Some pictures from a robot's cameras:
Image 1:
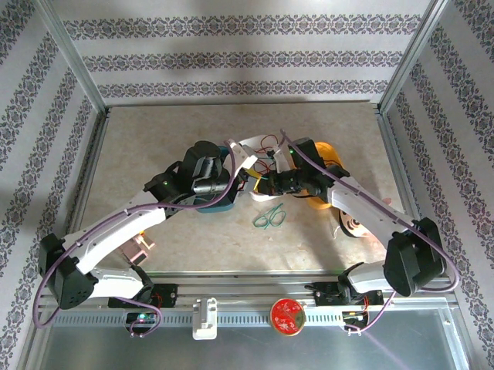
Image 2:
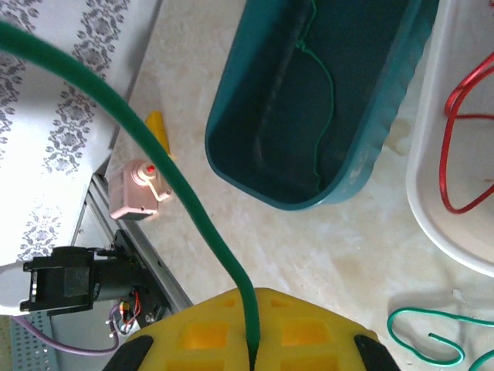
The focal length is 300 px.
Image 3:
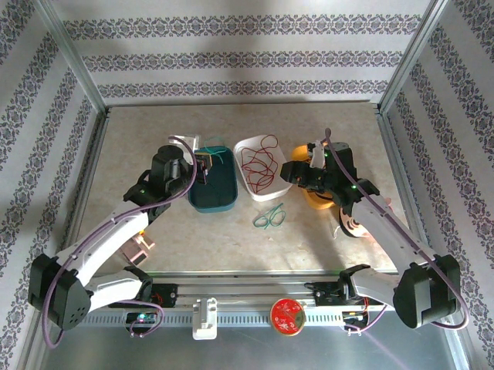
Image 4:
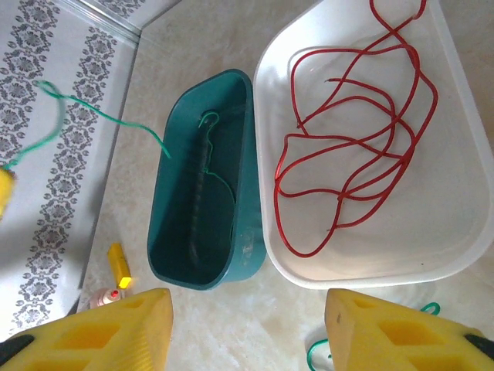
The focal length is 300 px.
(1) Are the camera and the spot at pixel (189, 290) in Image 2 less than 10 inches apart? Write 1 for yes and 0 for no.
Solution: 0
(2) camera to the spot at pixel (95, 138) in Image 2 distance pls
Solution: 26.2 inches
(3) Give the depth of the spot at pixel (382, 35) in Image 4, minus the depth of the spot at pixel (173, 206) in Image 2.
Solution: -6.4 inches
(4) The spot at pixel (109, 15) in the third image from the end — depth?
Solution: 22.9 inches
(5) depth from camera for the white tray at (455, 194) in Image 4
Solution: 8.6 inches
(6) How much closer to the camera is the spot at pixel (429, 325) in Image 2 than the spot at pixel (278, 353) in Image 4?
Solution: 3.5 inches
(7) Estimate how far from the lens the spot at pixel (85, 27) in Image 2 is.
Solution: 22.3 inches
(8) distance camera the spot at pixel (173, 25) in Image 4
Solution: 25.0 inches
